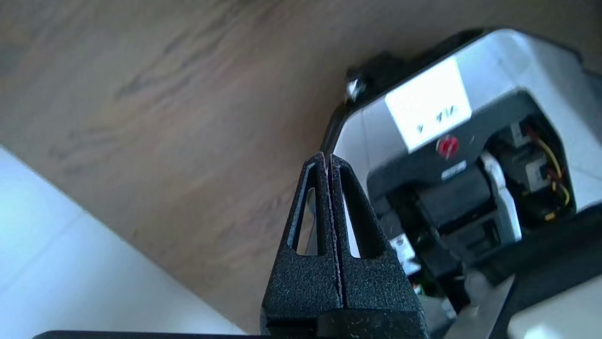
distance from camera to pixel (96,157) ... 69.3 centimetres.
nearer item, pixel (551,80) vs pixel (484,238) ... Pixel (551,80).
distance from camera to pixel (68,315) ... 57.2 centimetres.
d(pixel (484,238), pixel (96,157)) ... 85.0 centimetres.
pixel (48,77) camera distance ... 61.6 centimetres.
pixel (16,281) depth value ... 53.4 centimetres.
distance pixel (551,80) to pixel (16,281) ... 94.2 centimetres.
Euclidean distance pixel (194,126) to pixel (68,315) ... 44.0 centimetres.
